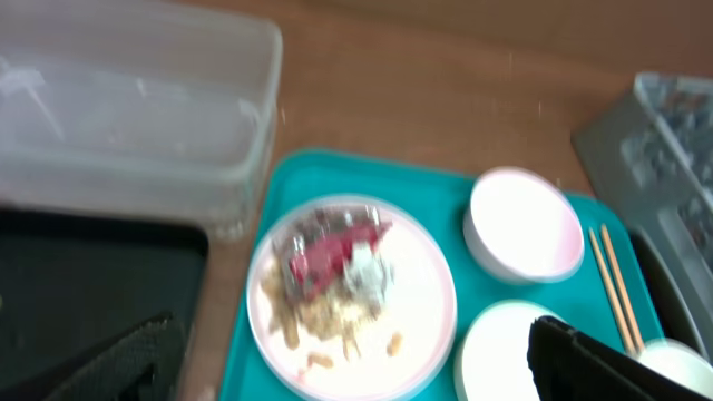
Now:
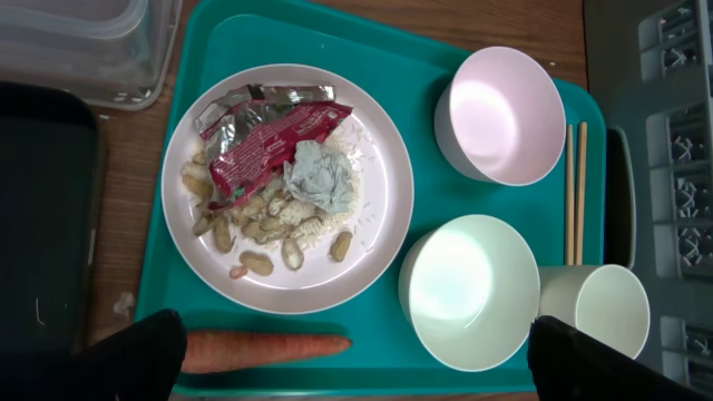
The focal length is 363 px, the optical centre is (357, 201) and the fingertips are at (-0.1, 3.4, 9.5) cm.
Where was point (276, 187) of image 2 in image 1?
[336, 288]
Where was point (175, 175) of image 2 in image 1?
[256, 284]
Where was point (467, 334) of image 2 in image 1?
out of view
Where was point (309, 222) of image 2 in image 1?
[365, 319]
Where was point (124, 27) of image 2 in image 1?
[243, 172]
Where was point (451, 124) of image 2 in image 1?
[475, 227]
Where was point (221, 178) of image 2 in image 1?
[298, 270]
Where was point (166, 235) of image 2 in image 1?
[247, 334]
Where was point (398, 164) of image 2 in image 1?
[437, 266]
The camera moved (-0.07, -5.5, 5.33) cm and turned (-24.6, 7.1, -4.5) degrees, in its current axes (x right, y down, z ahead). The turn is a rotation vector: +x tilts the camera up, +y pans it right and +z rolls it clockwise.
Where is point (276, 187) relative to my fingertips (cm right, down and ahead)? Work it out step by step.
In image 1: (336, 288)
Lens distortion: small
Without the rotation = (336, 288) rotated by (24.6, -7.1, 4.5) degrees = (289, 126)
Shift in y = 126 − 187 = -61 px
Pixels from centre = 126 − 201 = -75 px
Depth = (focal length × move down − pixels from centre × move ahead) / shift = (363 × (-5.5) − (-75) × 5.33) / (-61) = (-1996.5 − (-399.75)) / (-61) = -1596.75 / (-61) = 26.2 cm
Right of the camera = (x − centre x) × depth / focal length = (276 − 357) × 26.2 / 363 = -5.8 cm
Down from the camera = (y − centre y) × depth / focal length = (187 − 201) × 26.2 / 363 = -1.0 cm
Offset = (right, down, depth) − fingertips = (-5.8, -1.0, 26.2) − (-0.1, 3.4, 9.5) = (-5.7, -4.4, 16.7) cm
Between the fingers? no
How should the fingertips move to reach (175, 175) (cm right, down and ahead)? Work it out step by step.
In image 1: (256, 284)
Lens distortion: small
Without the rotation = (256, 284) rotated by (24.6, -7.1, 4.5) degrees = (205, 115)
Shift in y = 115 − 175 = -60 px
Pixels from centre = 115 − 201 = -86 px
Depth = (focal length × move down − pixels from centre × move ahead) / shift = (363 × (-5.5) − (-86) × 5.33) / (-60) = (-1996.5 − (-458.38)) / (-60) = -1538.12 / (-60) = 25.6 cm
Right of the camera = (x − centre x) × depth / focal length = (175 − 357) × 25.6 / 363 = -12.8 cm
Down from the camera = (y − centre y) × depth / focal length = (175 − 201) × 25.6 / 363 = -1.8 cm
Offset = (right, down, depth) − fingertips = (-12.8, -1.8, 25.6) − (-0.1, 3.4, 9.5) = (-12.7, -5.2, 16.1) cm
Between the fingers? no
